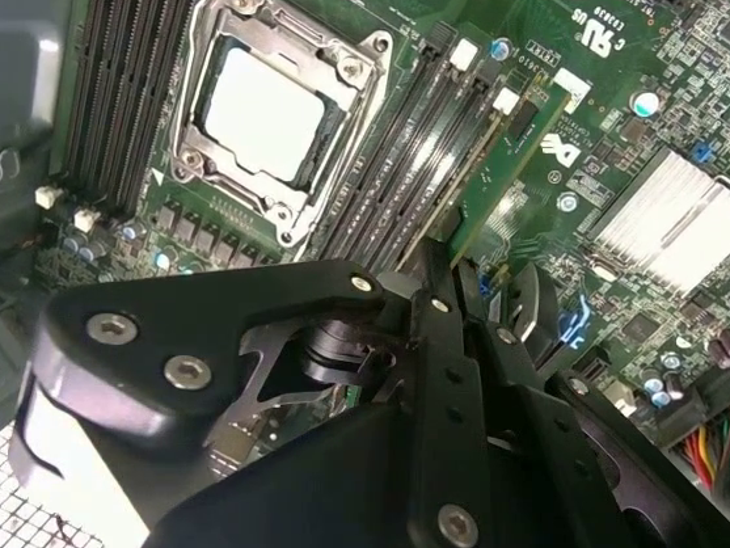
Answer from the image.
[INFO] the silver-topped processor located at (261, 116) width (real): 0.045 m
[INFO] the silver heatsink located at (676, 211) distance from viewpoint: 0.188 m
